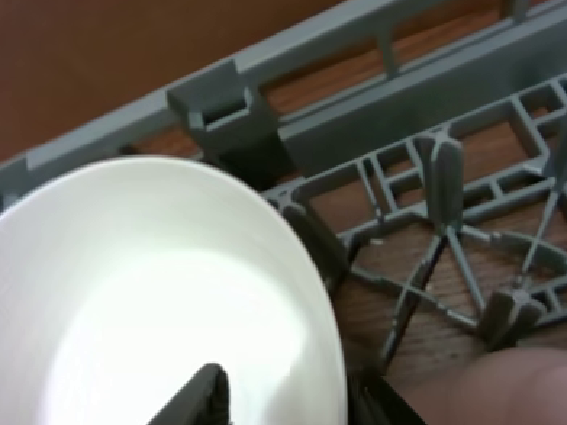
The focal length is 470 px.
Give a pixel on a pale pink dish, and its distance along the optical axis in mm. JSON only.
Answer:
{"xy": [551, 422], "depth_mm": 105}

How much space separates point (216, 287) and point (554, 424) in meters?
0.090

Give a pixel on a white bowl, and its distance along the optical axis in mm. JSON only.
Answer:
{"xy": [87, 337], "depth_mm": 142}

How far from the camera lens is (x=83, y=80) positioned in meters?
0.261

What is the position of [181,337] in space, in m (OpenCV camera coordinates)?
(-0.030, 0.036, 0.137)

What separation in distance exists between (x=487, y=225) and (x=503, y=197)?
1.4 cm

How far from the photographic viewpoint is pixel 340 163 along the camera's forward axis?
0.759ft

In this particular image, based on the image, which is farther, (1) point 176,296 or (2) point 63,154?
(2) point 63,154

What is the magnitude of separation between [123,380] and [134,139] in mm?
94

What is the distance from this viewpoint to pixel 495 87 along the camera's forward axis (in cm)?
20.6

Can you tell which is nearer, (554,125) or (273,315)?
(273,315)

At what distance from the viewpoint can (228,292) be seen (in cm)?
13.3

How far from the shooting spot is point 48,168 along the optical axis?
0.191 meters

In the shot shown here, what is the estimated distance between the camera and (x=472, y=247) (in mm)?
208

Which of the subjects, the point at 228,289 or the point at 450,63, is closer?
the point at 228,289

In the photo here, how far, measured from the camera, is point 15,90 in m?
0.258

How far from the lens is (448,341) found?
0.658 feet

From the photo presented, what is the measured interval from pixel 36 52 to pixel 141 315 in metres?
0.170

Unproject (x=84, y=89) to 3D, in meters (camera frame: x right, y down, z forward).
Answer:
(-0.112, -0.070, 0.267)
